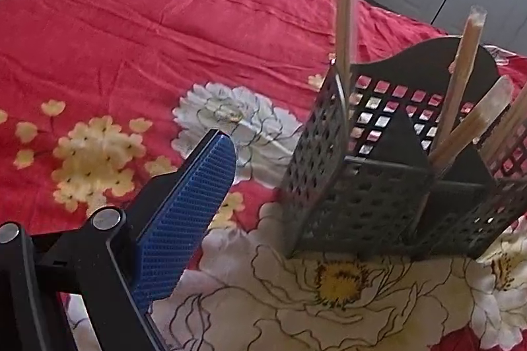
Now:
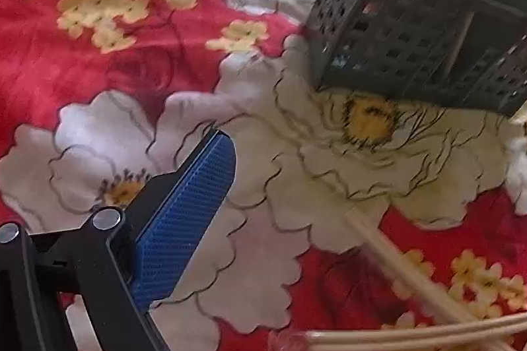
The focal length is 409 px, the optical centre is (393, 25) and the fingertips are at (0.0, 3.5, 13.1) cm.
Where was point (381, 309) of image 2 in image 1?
out of view
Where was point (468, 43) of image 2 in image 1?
[428, 213]
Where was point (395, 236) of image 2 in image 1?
out of view
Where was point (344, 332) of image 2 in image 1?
out of view
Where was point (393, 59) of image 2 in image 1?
[359, 229]
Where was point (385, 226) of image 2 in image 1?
out of view
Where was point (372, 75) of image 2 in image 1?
[341, 241]
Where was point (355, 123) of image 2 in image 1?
[326, 287]
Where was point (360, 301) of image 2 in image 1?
out of view
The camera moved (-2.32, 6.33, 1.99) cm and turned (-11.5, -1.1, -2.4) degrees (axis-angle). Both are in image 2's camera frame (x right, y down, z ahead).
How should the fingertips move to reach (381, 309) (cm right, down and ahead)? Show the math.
In image 1: out of view, so can't triangulate
Estimated depth: about 15.8 cm
Right of the camera: about -0.6 cm
Down from the camera: about 13.3 cm
From the fingertips = (right, down, depth) - fingertips = (-0.6, 13.3, 15.8) - (0.0, 3.5, 13.1) = (-0.6, 9.8, 2.7) cm
Between the fingers? no
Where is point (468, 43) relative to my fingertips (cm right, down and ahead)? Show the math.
In image 1: (428, 213)
Lens distortion: too large to triangulate
Estimated depth: about 25.4 cm
Right of the camera = (x - centre x) * depth / focal length = (468 - 393) * 25.4 / 409 = 4.7 cm
Down from the camera = (y - centre y) * depth / focal length = (43 - 25) * 25.4 / 409 = 1.1 cm
From the fingertips = (right, down, depth) - fingertips = (4.7, 1.1, 25.4) - (0.0, 3.5, 13.1) = (4.7, -2.4, 12.3) cm
Between the fingers? no
